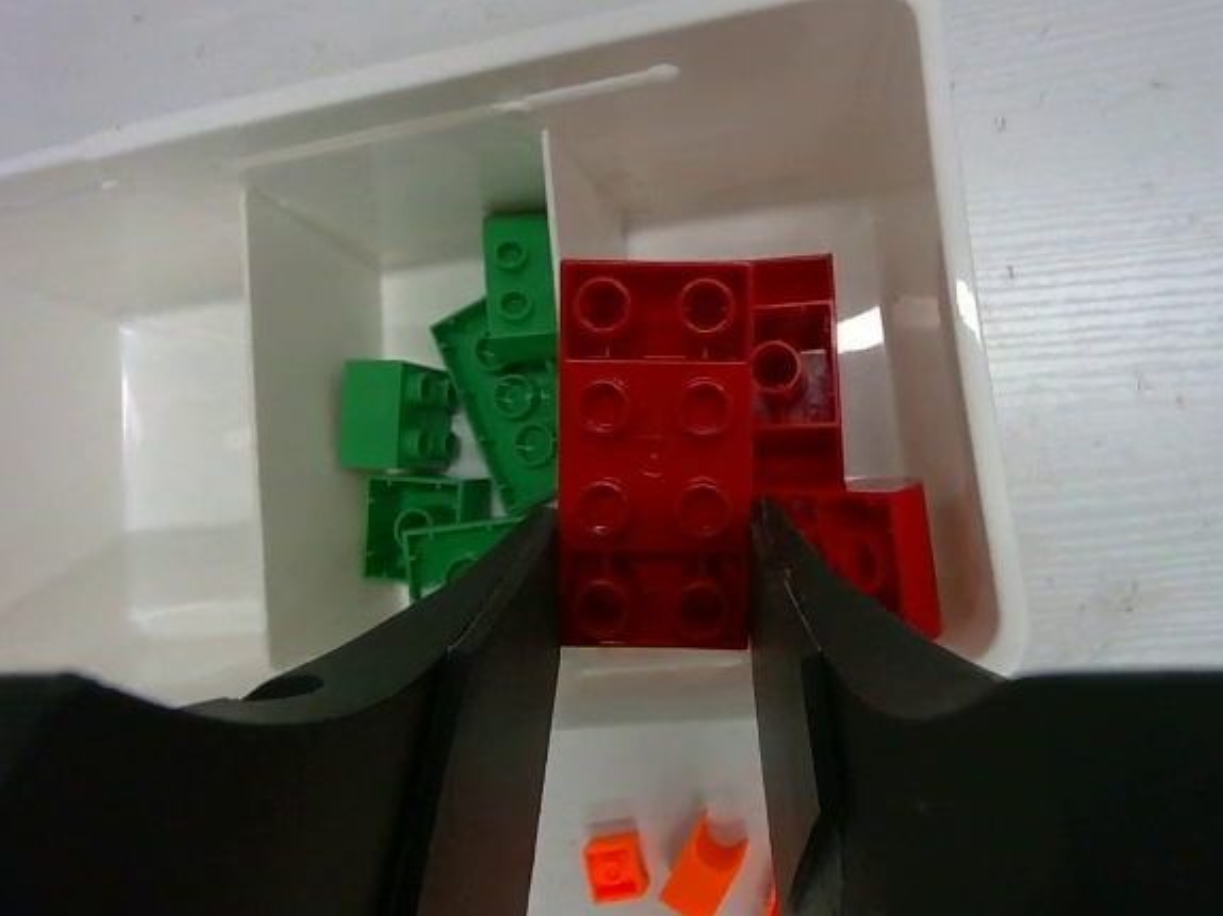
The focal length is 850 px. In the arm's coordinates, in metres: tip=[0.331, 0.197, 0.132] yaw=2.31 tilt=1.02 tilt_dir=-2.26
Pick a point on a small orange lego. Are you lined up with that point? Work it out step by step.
Small orange lego: pixel (618, 876)
Where the gripper would land if it went straight down: (656, 521)
Gap right in the image ≈ -0.042 m
Gap up in the image ≈ -0.102 m
Image right, in the arm's axes = (cos(yaw), sin(yaw)) = (cos(2.31), sin(2.31)) = (-0.674, 0.739)
Image up, in the arm's axes = (-sin(yaw), cos(yaw)) = (-0.739, -0.674)
Move = gap right * image right + gap up * image up = -0.042 * (-0.674, 0.739) + (-0.102) * (-0.739, -0.674) = (0.104, 0.038) m
Target = tip + move = (0.331, 0.197) + (0.104, 0.038) = (0.435, 0.235) m
Distance to move = sqrt(0.104^2 + 0.038^2) = 0.111 m
Lined up (within 0.02 m)? 0.111 >= 0.02, so no
